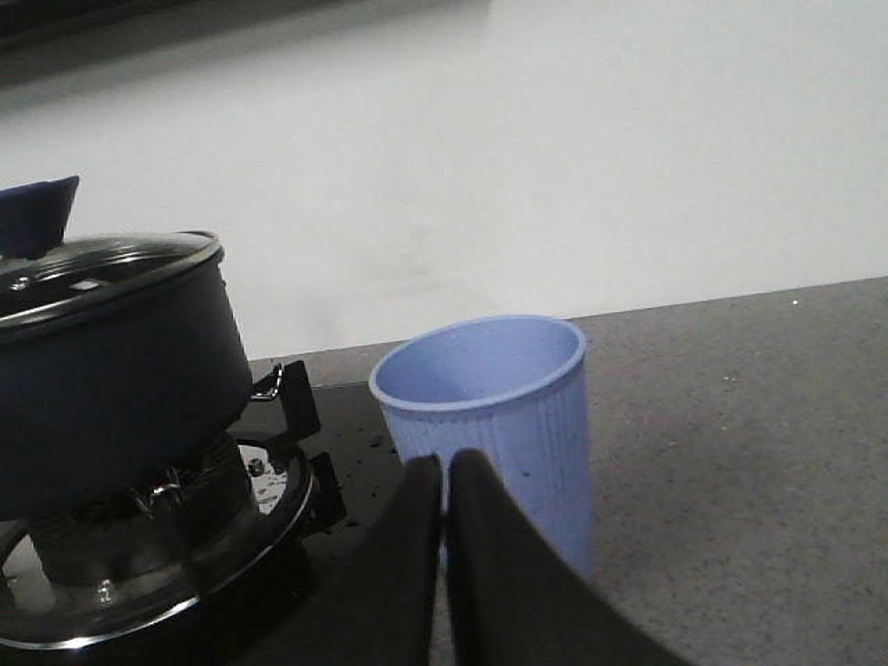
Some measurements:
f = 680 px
Along the approach direction, how far must the gripper still advance to reach the pale blue ribbed cup? Use a full sentence.
In the pointing direction, the distance still to close between the jaws and the pale blue ribbed cup is 9 centimeters.
How far does the TCP still need to travel forward to reach the level of the pot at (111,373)? Use a full sentence.
Only counting the approach direction, the pot is forward of the fingertip plane by 15 centimeters.
Please check if the fingers are aligned to the pale blue ribbed cup within 4.9 centimeters. Reply YES or NO.
YES
